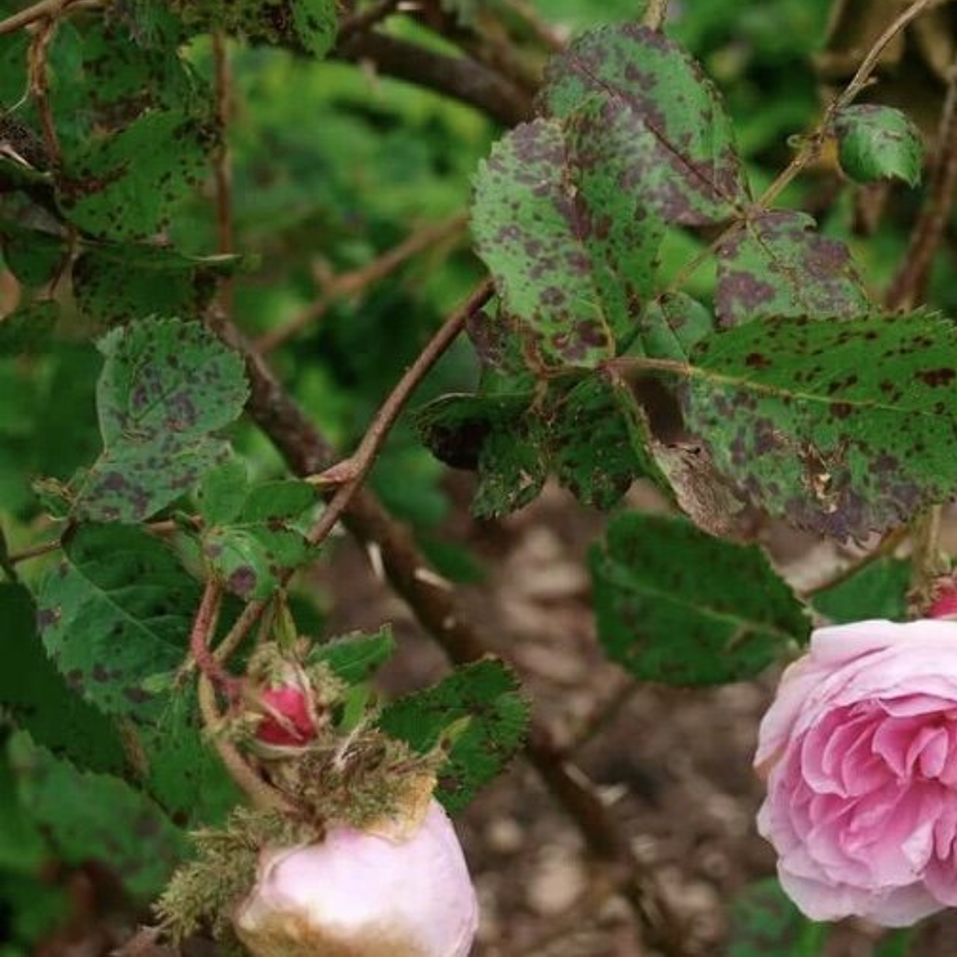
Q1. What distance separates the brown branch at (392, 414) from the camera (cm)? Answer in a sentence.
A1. The camera is separated from the brown branch at (392, 414) by 51.9 centimetres.

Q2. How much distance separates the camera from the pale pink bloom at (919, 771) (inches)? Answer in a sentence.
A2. The pale pink bloom at (919, 771) lies at roughly 21.5 inches from the camera.

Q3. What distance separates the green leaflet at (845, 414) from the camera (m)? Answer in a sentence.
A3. In this image, the depth of the green leaflet at (845, 414) is roughly 0.505 metres.

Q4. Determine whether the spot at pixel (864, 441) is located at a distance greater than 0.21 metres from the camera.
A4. yes

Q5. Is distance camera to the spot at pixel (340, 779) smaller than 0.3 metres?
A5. no

